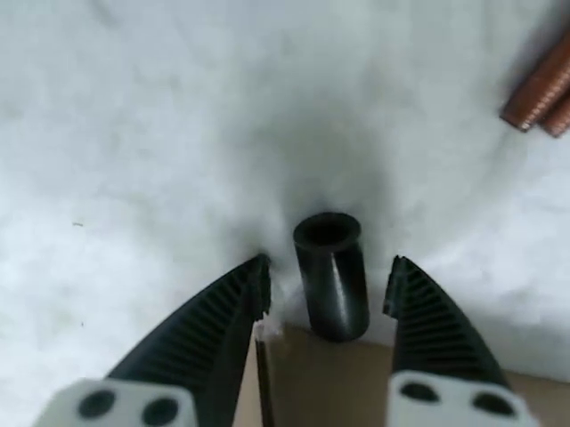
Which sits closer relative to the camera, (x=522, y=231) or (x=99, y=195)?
(x=99, y=195)

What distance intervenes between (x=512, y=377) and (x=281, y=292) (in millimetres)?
121

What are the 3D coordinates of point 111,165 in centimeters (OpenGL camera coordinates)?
(-5.0, 1.3, -11.1)

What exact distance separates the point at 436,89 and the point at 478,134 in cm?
2.2

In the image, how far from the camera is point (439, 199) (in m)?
0.133

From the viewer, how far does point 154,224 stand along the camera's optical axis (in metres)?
0.122

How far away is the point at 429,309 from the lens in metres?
0.104

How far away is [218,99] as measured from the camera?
0.105 m

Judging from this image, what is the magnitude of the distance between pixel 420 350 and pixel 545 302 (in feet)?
0.353

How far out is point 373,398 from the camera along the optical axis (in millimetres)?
135

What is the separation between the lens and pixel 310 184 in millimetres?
123

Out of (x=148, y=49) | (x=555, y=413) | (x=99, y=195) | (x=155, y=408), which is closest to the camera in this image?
(x=155, y=408)

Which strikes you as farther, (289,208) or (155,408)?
(289,208)

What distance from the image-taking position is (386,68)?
0.109 metres

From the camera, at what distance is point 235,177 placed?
0.118 metres

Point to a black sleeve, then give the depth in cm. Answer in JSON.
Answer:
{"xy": [333, 298], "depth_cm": 12.7}

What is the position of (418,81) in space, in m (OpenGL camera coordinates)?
(0.035, 0.037, -0.112)

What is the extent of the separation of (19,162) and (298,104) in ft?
0.249
